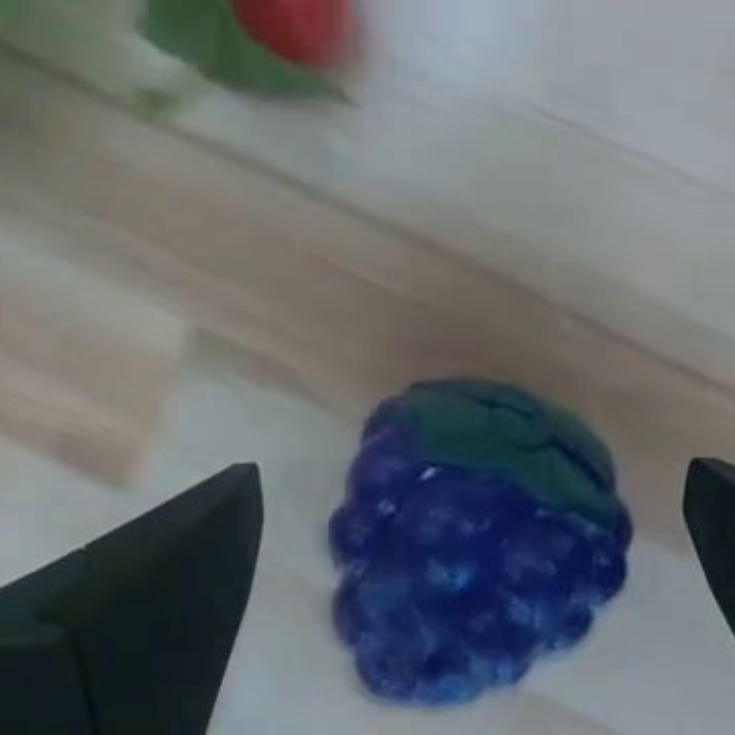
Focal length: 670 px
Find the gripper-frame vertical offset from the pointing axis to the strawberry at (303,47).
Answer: It's 2.6 inches up in the gripper's frame.
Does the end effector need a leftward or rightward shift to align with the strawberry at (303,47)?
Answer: Easy: left.
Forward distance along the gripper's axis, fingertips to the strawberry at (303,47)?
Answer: About 0.7 inches, forward only.
